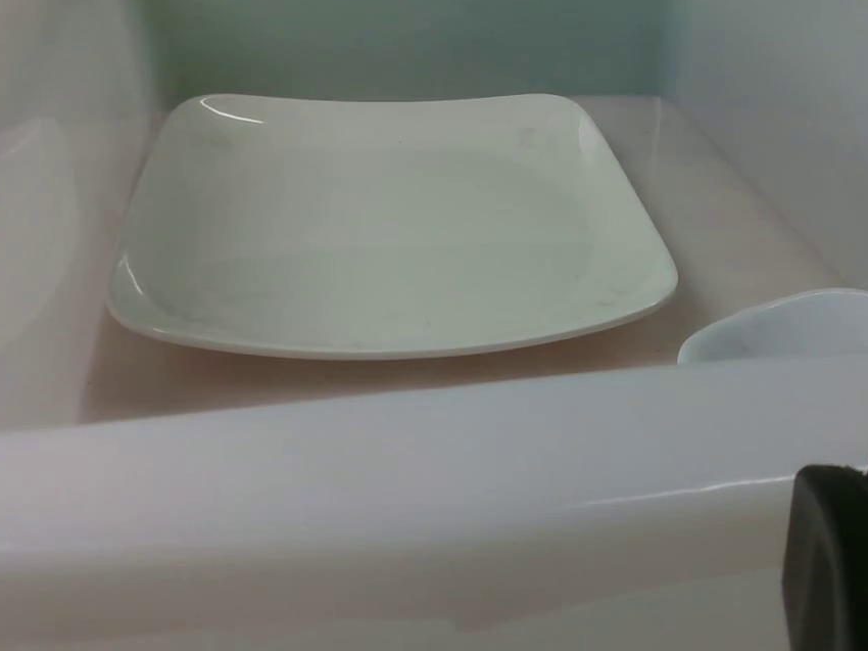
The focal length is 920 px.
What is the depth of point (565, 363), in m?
0.378
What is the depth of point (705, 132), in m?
0.560
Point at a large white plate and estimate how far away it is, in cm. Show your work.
Location: (387, 230)
Edge pixels: (124, 226), (653, 226)
Apparent size = 653 - 124 = 529 px
Actual size ≈ 26.0 cm
Distance from the camera = focal length * actual size / apparent size = 920 * 26.0 / 529 = 45.2 cm
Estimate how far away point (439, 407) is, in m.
0.146
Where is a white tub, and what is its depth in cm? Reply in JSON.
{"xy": [515, 511], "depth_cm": 13.0}
